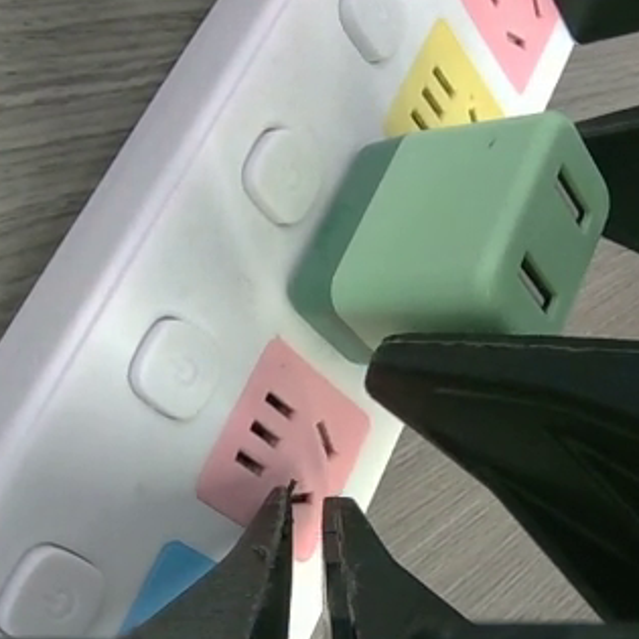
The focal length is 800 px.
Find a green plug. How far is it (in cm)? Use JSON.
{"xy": [459, 230], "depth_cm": 12.7}
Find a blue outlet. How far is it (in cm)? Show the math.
Position in the image: (179, 564)
Edges: (123, 621), (195, 549)
Apparent span = sqrt((195 - 123)**2 + (621 - 549)**2) = 102 px
True span ~ 1.7 cm
Distance = focal length * true span / apparent span = 800 * 1.7 / 102 = 13.3 cm
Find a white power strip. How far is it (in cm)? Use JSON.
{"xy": [31, 528], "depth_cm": 12.0}
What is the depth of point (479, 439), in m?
0.126
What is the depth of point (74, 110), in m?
0.149
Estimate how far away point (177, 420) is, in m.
0.136
